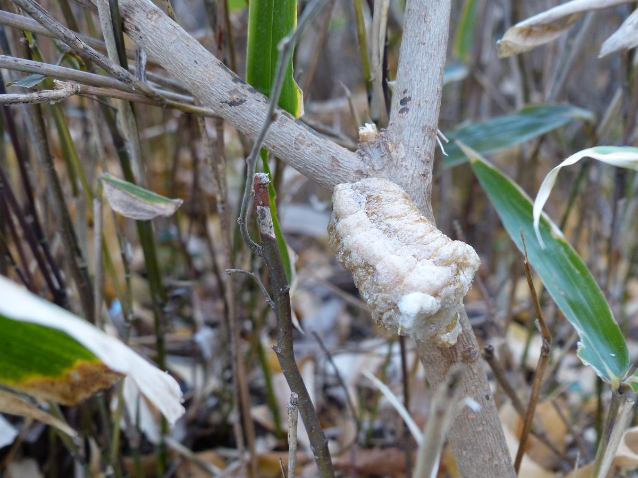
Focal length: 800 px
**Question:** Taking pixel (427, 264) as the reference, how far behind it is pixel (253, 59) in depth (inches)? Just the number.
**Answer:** 1.3

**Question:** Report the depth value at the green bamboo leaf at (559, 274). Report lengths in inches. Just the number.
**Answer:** 8.5

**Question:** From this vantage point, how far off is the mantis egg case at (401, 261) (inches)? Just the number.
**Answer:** 6.2

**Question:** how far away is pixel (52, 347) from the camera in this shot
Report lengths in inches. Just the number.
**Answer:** 7.1

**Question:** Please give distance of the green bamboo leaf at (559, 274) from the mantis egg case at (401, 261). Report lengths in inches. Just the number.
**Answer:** 2.9

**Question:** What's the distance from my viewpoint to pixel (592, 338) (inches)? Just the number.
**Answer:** 8.0

